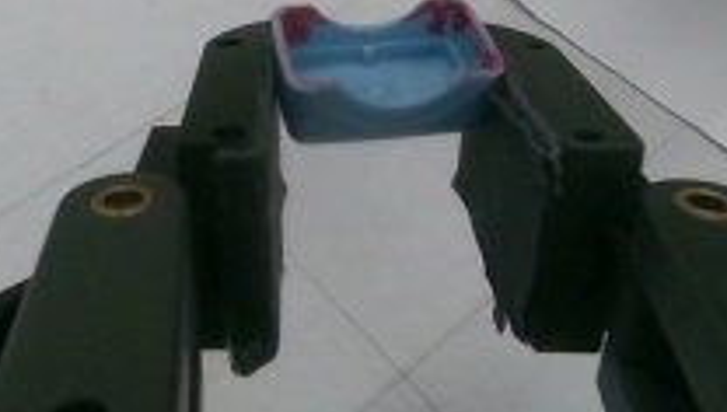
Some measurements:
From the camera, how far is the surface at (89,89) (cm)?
Roughly 20.2 cm.
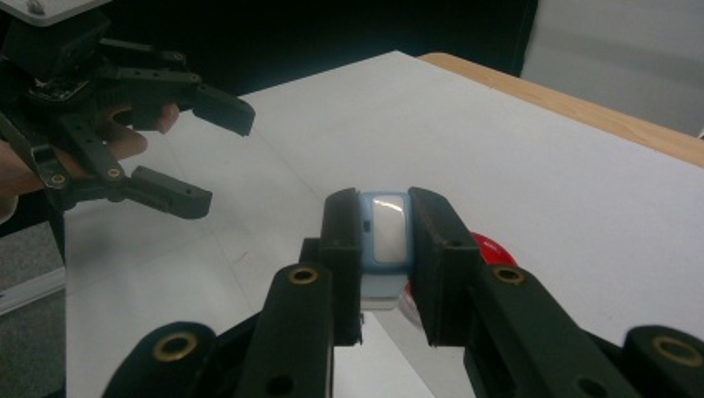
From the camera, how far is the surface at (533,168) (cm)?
Roughly 33.6 cm.
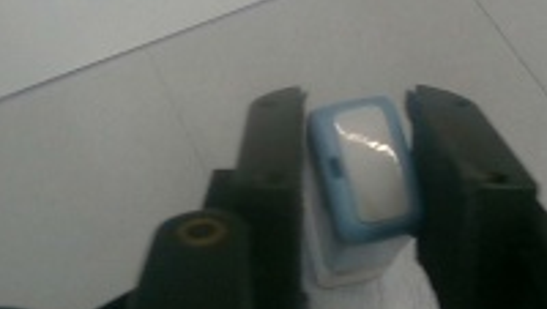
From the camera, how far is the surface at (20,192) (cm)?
Roughly 15.2 cm.
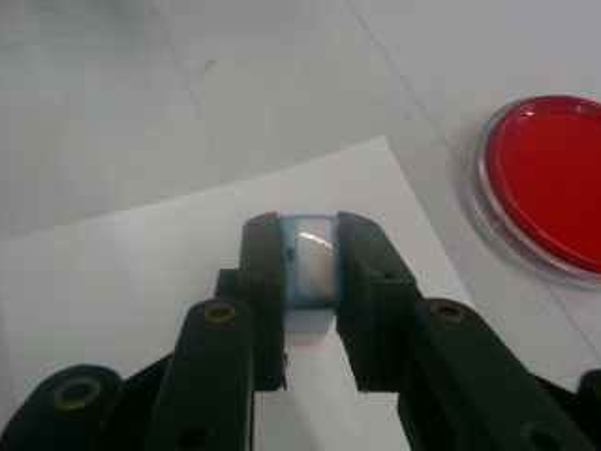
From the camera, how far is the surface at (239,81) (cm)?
Roughly 17.5 cm.
